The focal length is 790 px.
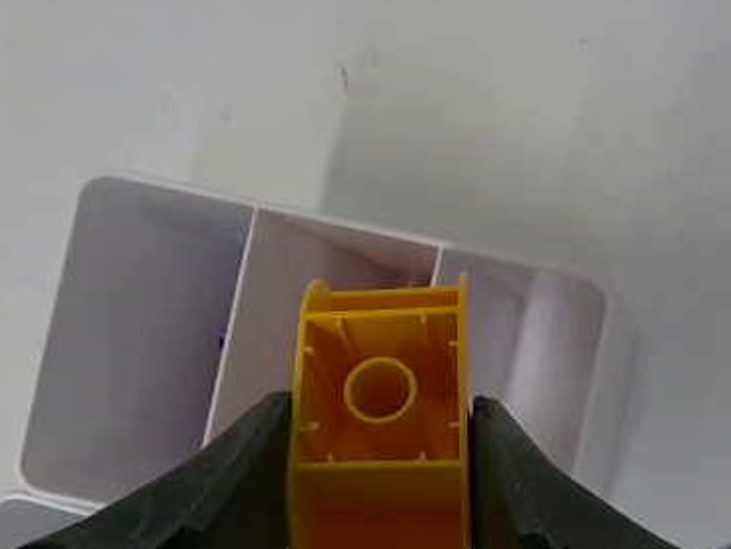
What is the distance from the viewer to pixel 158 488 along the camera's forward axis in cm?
9.9

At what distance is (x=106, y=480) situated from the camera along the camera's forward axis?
247 millimetres

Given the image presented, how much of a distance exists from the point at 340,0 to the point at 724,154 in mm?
187

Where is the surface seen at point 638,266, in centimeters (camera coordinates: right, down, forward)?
(10.3, -0.3, 29.0)

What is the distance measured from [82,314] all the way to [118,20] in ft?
0.807

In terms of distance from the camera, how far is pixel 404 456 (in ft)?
0.467

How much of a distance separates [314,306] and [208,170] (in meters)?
0.254

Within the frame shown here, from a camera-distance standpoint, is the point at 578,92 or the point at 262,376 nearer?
the point at 262,376

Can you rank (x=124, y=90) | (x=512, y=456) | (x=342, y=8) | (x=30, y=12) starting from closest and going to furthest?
(x=512, y=456)
(x=342, y=8)
(x=124, y=90)
(x=30, y=12)

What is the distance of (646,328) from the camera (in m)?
0.284

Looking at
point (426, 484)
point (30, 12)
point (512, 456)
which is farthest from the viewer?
point (30, 12)

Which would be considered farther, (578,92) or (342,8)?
(342,8)

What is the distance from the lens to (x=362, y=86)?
1.174ft

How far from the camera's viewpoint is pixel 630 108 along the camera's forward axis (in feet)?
0.991

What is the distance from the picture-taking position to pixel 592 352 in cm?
29.1

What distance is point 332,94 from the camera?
0.364 metres

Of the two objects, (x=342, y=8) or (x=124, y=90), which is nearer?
(x=342, y=8)

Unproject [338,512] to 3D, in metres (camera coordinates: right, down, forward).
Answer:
(-0.005, 0.041, 0.135)

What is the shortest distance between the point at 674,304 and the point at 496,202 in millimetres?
81

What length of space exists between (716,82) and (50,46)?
0.351 metres

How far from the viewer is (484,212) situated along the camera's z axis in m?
0.321

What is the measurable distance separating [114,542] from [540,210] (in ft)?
0.836

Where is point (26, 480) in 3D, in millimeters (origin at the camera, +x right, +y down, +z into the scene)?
(-97, 59, 228)
